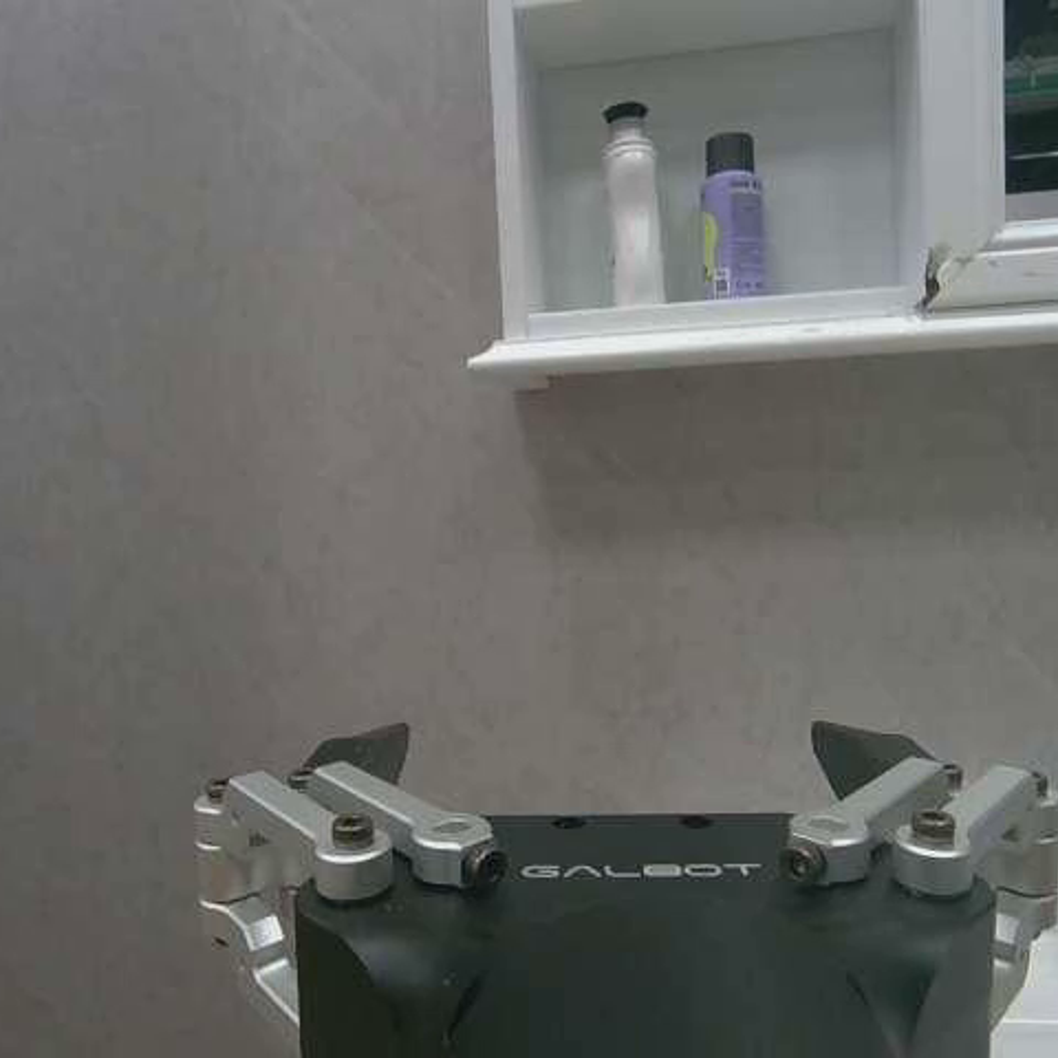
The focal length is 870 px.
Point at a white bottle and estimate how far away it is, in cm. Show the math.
Pixel: (631, 155)
Edges: (626, 102), (640, 302)
Span in the image = √((640 - 626)² + (302 - 102)²) = 200 px
True span ≈ 13.5 cm
Distance from the camera = focal length · true span / span in the image = 870 · 13.5 / 200 = 58.7 cm
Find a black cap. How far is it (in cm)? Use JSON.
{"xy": [728, 148], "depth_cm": 57.9}
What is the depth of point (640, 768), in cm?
68.8
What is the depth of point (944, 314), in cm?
52.2
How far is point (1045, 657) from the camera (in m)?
0.63
